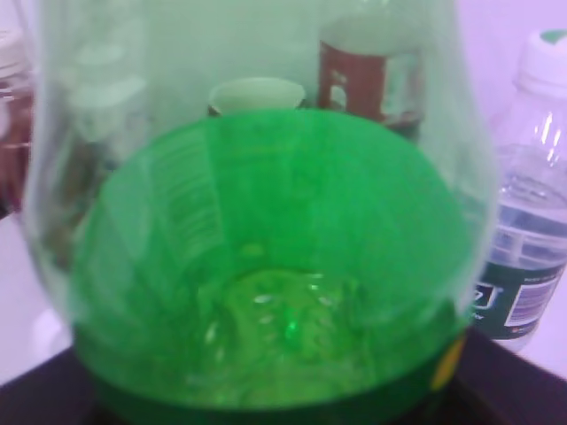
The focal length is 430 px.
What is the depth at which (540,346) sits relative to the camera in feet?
0.773

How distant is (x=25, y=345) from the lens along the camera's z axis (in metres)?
0.252

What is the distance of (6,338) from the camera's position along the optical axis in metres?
0.256

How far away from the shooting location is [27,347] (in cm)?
25.1

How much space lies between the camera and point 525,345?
23.6 centimetres

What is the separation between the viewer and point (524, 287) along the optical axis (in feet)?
0.631

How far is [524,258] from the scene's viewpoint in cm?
18.6
